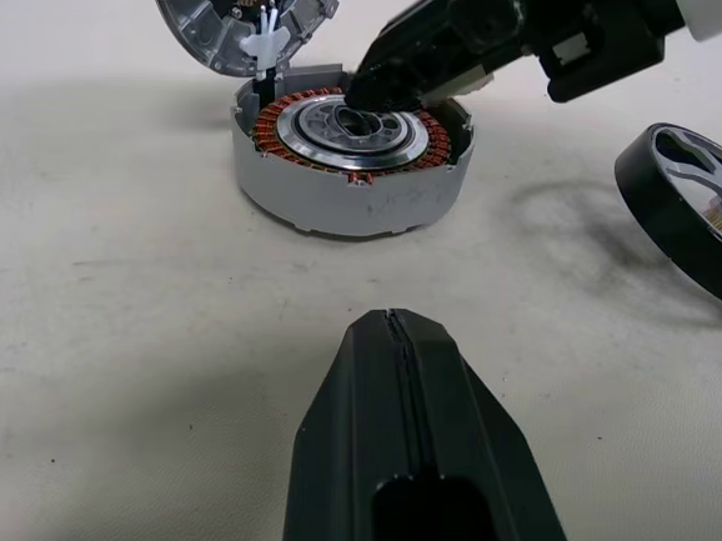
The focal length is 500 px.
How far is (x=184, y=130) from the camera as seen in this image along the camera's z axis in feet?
0.744

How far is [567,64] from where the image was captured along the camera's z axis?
0.139m

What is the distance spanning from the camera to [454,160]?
0.617ft

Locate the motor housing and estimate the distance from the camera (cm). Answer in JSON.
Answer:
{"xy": [350, 159], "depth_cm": 17.7}

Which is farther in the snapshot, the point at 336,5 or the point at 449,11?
the point at 336,5

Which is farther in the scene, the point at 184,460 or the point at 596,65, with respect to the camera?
the point at 596,65

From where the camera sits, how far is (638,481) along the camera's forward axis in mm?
122

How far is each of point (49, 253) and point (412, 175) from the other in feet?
0.404

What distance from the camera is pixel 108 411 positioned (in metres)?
0.120

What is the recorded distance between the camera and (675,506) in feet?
0.388

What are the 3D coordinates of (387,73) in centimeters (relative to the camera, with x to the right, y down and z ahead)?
(0.9, -6.4, 16.2)

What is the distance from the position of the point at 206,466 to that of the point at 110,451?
23mm

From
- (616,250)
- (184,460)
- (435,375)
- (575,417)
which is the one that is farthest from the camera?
(616,250)

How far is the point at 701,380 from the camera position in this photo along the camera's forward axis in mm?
149

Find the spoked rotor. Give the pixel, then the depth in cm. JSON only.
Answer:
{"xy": [687, 213], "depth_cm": 15.4}

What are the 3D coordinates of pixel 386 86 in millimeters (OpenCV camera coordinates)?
(8, -61, 166)

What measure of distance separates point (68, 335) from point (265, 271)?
0.061 metres

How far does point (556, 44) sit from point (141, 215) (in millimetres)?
146

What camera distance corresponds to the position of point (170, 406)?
0.123 meters
